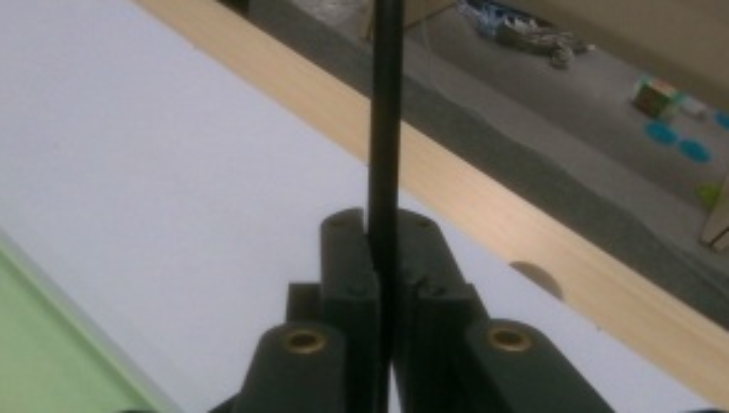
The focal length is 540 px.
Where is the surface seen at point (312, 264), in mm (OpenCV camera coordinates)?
(-35, 38, 351)

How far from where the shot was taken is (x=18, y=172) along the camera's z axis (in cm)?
33.8

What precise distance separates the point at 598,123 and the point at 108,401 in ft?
6.12

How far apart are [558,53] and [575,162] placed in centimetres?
57.8

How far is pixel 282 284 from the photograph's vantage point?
13.16 inches

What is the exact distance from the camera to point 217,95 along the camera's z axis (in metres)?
0.44

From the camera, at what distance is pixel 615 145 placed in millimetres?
1785

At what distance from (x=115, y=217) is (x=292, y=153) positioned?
0.460 feet

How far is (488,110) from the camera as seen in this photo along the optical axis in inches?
68.69

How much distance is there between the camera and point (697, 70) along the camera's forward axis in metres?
1.48

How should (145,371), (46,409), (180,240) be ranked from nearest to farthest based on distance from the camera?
1. (46,409)
2. (145,371)
3. (180,240)

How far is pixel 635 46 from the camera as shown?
1534 millimetres

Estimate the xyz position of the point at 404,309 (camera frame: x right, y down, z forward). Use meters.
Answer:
(0.006, 0.016, 0.083)

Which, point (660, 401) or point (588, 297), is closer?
point (660, 401)

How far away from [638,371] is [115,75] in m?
0.44

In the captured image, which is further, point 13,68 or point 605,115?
point 605,115

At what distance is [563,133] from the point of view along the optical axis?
1759 mm

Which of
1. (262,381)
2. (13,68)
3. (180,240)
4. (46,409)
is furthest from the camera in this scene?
(13,68)

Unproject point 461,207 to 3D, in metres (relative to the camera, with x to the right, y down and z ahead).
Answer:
(0.078, 0.001, 0.449)

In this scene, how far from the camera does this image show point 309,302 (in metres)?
0.08

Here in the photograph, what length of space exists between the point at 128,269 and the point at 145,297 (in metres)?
0.02

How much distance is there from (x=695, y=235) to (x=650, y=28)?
0.58 metres

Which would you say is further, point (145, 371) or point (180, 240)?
point (180, 240)
